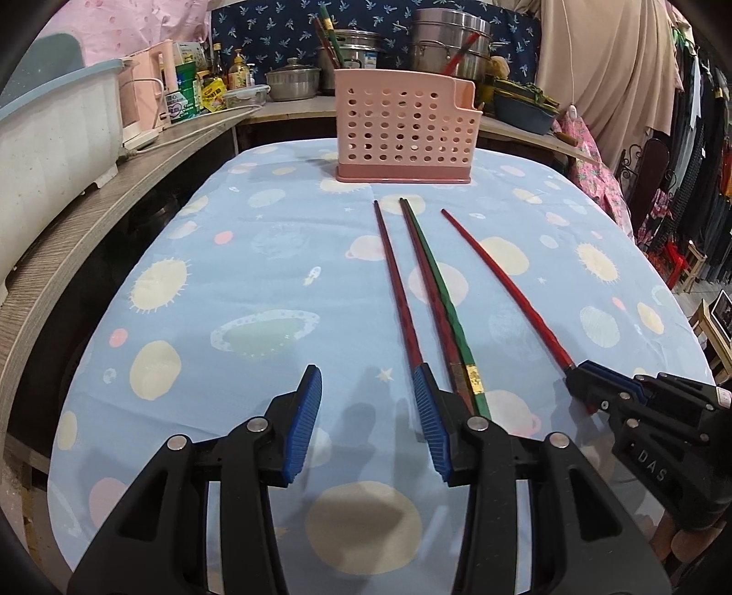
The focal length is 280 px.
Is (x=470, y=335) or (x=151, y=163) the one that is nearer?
(x=470, y=335)

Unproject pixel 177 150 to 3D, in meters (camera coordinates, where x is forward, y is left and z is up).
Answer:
(0.297, 0.274, 0.211)

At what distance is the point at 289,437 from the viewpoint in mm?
74

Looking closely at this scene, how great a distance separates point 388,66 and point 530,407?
1084 millimetres

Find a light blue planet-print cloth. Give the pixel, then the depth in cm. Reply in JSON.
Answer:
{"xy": [256, 284], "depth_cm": 20.6}

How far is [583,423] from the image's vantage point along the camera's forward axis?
129mm

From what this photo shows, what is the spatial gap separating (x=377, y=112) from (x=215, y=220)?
22.2cm

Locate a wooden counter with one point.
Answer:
[92, 214]

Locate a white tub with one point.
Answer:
[50,137]

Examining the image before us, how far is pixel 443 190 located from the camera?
328 millimetres

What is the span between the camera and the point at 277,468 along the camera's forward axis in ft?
0.205

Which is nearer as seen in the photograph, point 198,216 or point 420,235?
point 420,235

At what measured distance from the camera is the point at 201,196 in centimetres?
32.0

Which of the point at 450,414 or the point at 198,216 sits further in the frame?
the point at 198,216

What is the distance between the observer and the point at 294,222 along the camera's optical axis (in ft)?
0.873

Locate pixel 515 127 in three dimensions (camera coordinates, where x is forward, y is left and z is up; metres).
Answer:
(0.689, -0.475, 0.539)

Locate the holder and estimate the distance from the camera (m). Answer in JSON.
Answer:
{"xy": [403, 128], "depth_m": 0.292}

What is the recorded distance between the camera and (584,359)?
0.163m

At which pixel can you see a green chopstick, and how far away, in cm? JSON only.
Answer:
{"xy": [450, 312], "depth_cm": 18.9}

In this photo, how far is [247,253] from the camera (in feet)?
0.761

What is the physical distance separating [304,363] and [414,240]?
14.7 cm

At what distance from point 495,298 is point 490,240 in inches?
3.24
